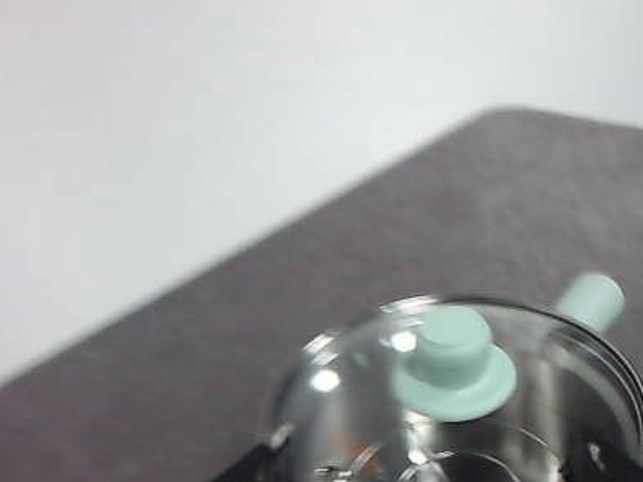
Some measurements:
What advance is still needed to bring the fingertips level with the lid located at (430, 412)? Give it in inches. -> About 5.7 inches, forward only.
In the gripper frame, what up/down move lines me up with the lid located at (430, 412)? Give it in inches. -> Shift 3.1 inches down.
